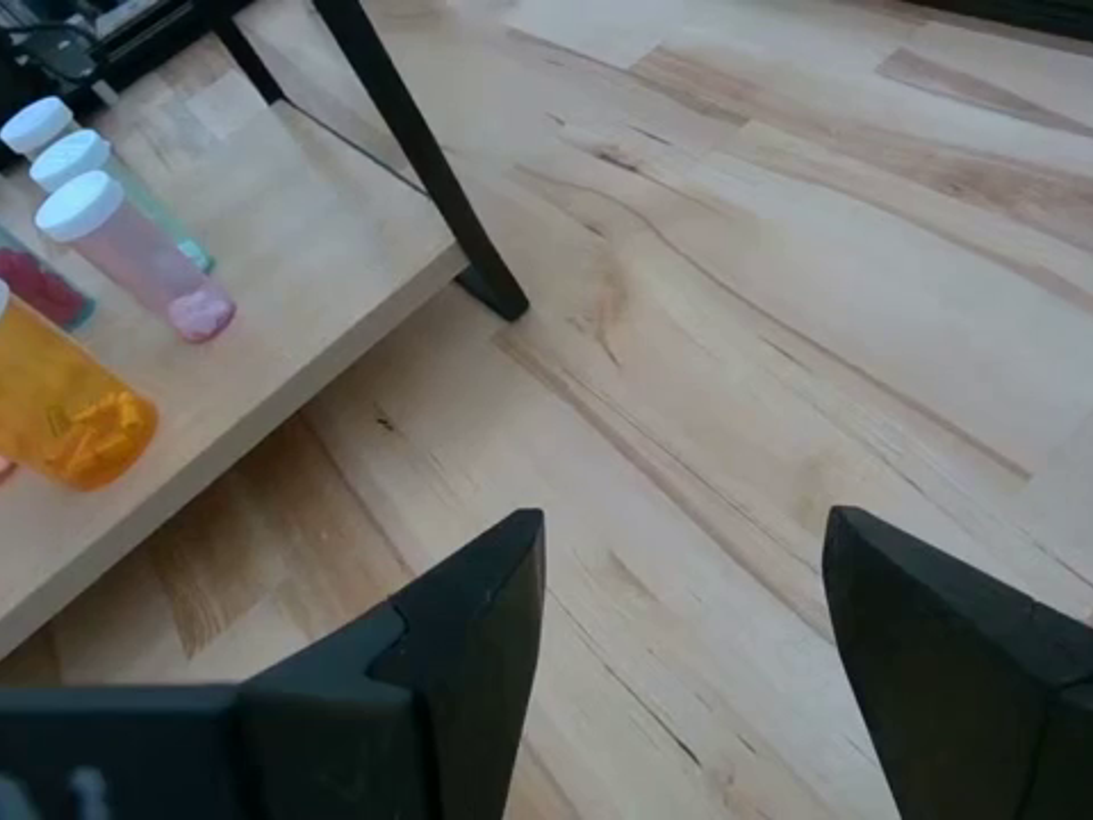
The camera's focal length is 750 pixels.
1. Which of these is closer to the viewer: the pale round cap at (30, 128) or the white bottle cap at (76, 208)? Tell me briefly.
Should be the white bottle cap.
